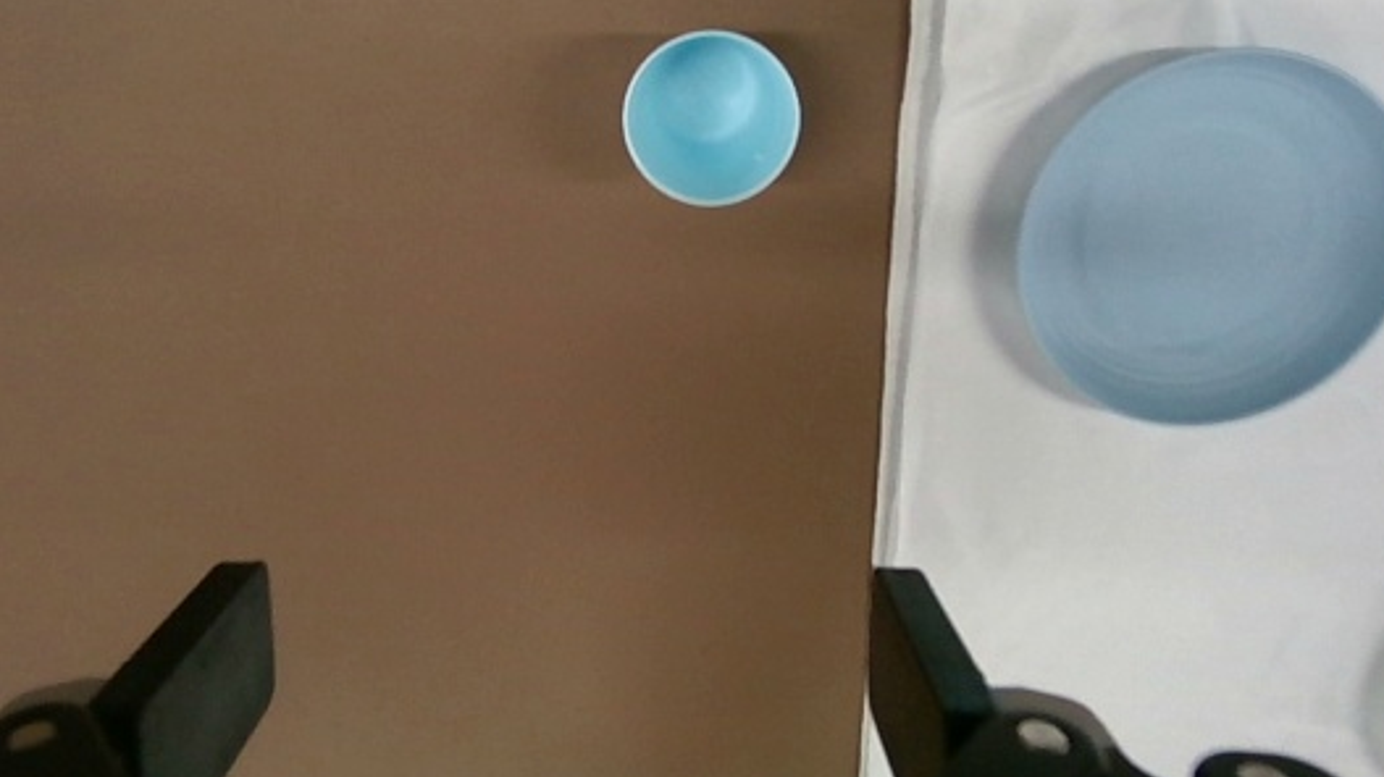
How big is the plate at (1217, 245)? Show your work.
Actual size ≈ 20.0 cm
Edge pixels: (1072, 381), (1365, 88)
Size in pixels = √((1365 − 1072)² + (381 − 88)²) = 414 px
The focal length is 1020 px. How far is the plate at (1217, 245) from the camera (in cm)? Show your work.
Depth = focal length × actual size ÷ size in pixels = 1020 × 20.0 ÷ 414 = 49.3 cm
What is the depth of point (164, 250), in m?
0.550
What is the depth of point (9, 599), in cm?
61.8
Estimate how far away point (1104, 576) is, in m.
0.585
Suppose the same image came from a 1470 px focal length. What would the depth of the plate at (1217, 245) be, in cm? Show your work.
Depth = focal length × actual size ÷ size in pixels = 1470 × 20.0 ÷ 414 = 71.0 cm
